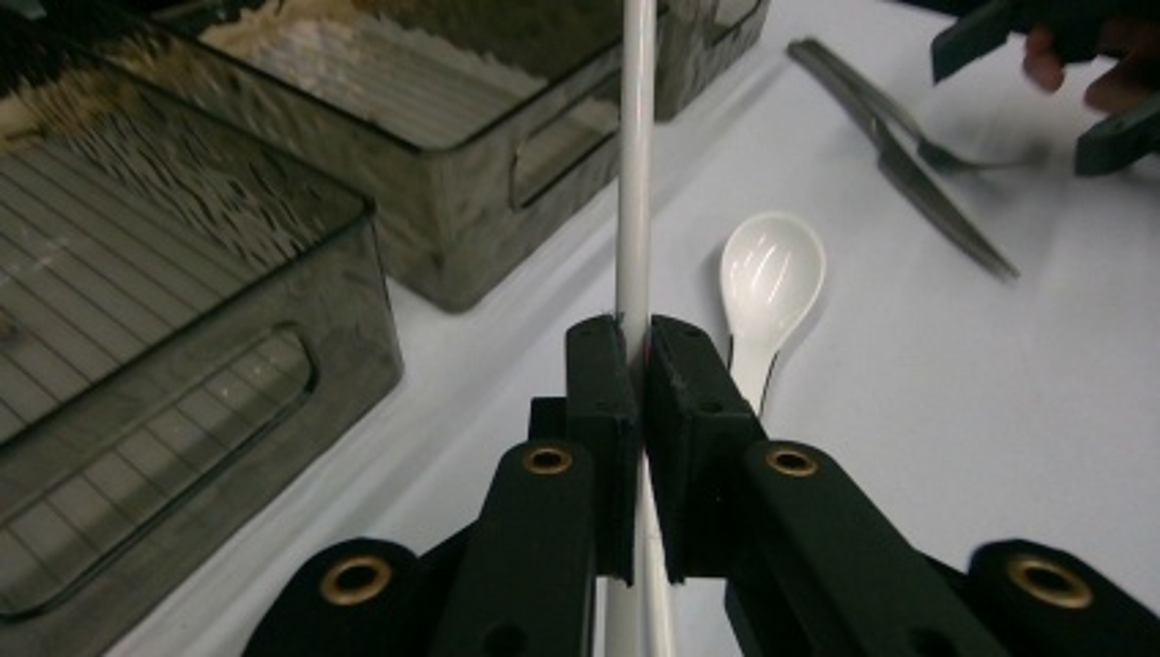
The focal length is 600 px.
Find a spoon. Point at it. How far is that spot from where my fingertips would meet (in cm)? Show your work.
Where the fingertips would meet: pixel (630, 368), depth ≈ 11.4 cm
Spoon: pixel (775, 255), depth ≈ 25.5 cm
Forward = object depth - fingertip depth = 25.5 - 11.4 = 14.1 cm
Right of the fingertips ≈ 7.4 cm
Down from the fingertips ≈ -3.9 cm
Straight-line distance = √(forward² + right² + down²) = √(14.1² + 7.4² + (-3.9)²) = 16.4 cm
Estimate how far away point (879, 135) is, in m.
0.343
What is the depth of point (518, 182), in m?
0.225
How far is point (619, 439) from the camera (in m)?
0.077
